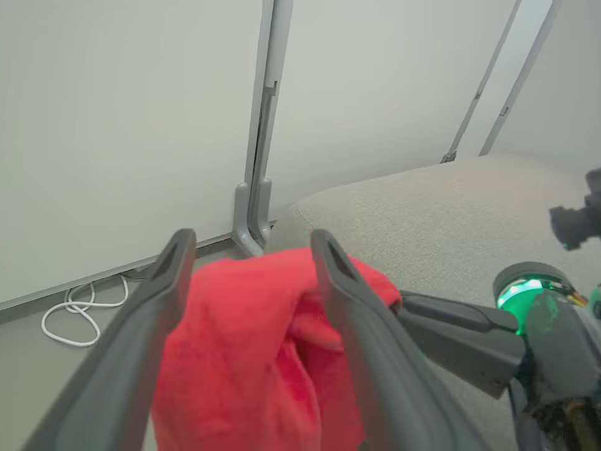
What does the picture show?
A gripper's two grey fingers are around a crumpled red cloth, with a light grey rounded surface, pale panels, a white cord and part of a robot with a green light nearby.
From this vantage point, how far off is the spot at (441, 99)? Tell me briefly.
122 cm or so.
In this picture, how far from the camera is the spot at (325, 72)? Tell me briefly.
79 cm from the camera.
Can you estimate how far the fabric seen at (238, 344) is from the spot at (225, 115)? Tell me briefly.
Estimated: 65 cm.
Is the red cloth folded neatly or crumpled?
The red cloth is crumpled.
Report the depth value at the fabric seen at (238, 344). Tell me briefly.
That's 11 cm.
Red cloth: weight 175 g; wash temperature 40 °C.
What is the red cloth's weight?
175 g
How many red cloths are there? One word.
One
